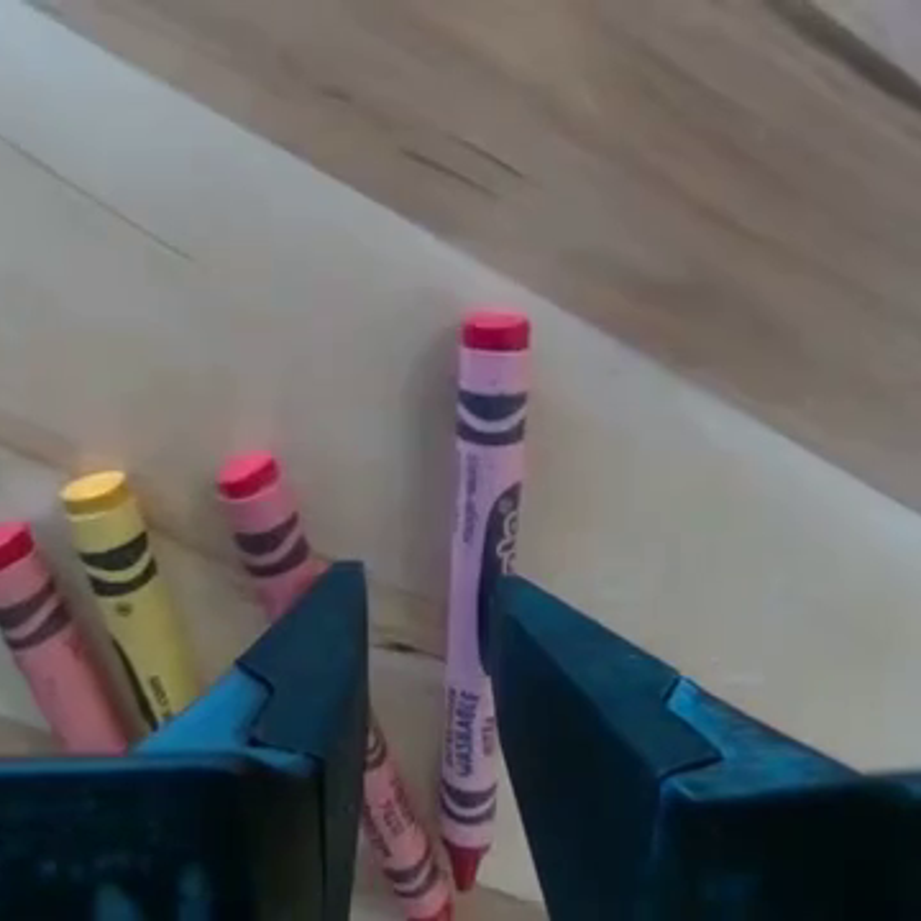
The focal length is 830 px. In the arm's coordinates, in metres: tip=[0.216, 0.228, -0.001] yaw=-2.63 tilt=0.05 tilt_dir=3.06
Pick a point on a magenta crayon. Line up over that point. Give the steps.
Magenta crayon: at (482, 487)
Going straight down, the gripper lands at: (440, 571)
Gap right in the image ≈ 0.004 m
Gap up in the image ≈ 0.015 m
Image right, in the arm's axes = (cos(yaw), sin(yaw)) = (cos(-2.63), sin(-2.63)) = (-0.872, -0.490)
Image up, in the arm's axes = (-sin(yaw), cos(yaw)) = (0.490, -0.872)
Move = gap right · image right + gap up · image up = 0.004 · (-0.872, -0.490) + 0.015 · (0.490, -0.872) = (0.004, -0.015) m
Goal = tip + move = (0.216, 0.228) + (0.004, -0.015) = (0.220, 0.213) m
Length of the move = √(0.004² + (-0.015)²) = 0.016 m
Lined up already (within 0.02 m)? 0.016 < 0.02, so yes
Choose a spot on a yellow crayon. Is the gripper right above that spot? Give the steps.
Yellow crayon: at (118, 576)
Going straight down, the gripper lands at: (440, 571)
Gap right in the image ≈ -0.042 m
Gap up in the image ≈ 0.004 m
Image right, in the arm's axes = (cos(yaw), sin(yaw)) = (cos(-2.63), sin(-2.63)) = (-0.872, -0.490)
Image up, in the arm's axes = (-sin(yaw), cos(yaw)) = (0.490, -0.872)
Move = gap right · image right + gap up · image up = -0.042 · (-0.872, -0.490) + 0.004 · (0.490, -0.872) = (0.039, 0.017) m
Goal = tip + move = (0.216, 0.228) + (0.039, 0.017) = (0.255, 0.245) m
Length of the move = √(0.039² + 0.017²) = 0.043 m
Lined up (within 0.02 m)? 0.043 ≥ 0.02, so no
